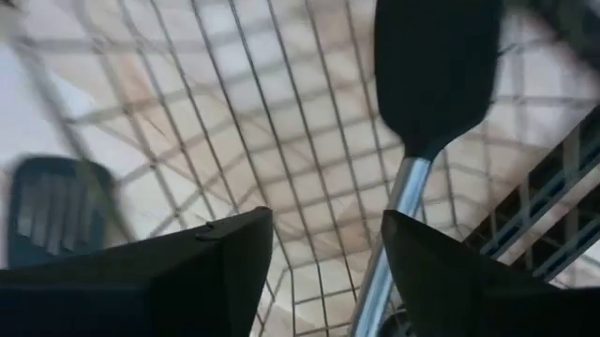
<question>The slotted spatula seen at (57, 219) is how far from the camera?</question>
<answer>239 mm.</answer>
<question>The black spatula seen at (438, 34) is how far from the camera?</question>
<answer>160 mm.</answer>
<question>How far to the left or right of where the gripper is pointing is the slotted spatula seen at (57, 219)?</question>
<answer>204 mm to the left.</answer>
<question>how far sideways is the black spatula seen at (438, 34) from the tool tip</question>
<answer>62 mm to the right.</answer>
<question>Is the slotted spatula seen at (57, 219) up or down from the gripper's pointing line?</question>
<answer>Down.</answer>
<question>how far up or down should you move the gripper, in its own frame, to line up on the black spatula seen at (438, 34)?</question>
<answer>67 mm up.</answer>
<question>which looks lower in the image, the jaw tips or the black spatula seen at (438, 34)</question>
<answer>The jaw tips.</answer>
